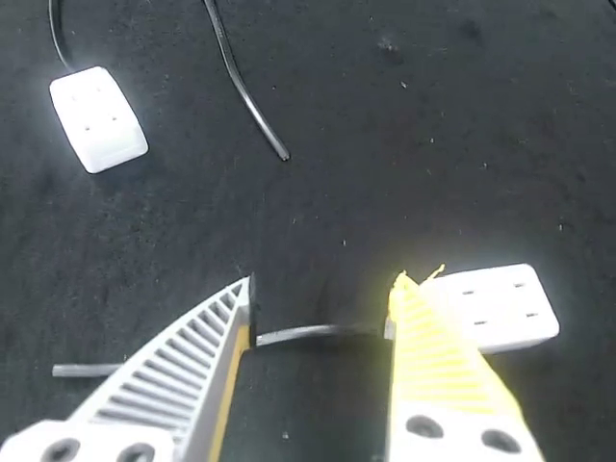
The estimated depth of the surface at (114,397) from the camera is 3 in.
The range from the camera to the surface at (282,175) is 8 in.
The camera sees the surface at (103,36) at a depth of 10 in.
The surface at (397,217) sits 8 in from the camera.
The camera's distance to the surface at (154,256) comes out to 7 in.
